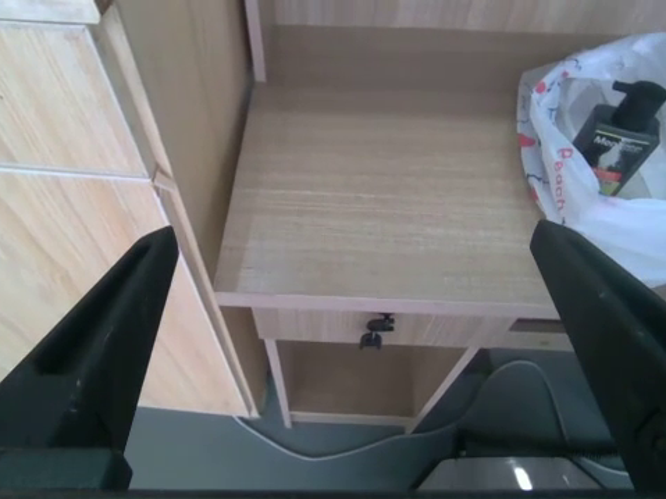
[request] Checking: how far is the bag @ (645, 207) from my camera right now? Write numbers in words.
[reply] Forty-one centimetres.
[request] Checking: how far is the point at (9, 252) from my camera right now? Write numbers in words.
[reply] Forty-nine centimetres.
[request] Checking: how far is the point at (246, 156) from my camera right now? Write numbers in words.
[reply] Fifty-five centimetres.
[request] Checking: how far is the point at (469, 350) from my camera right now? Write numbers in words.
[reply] Sixty-four centimetres.
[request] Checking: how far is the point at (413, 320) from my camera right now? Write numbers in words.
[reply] Fifty-one centimetres.
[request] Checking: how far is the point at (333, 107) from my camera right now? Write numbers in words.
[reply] Sixty-one centimetres.
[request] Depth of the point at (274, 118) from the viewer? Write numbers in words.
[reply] Fifty-nine centimetres.
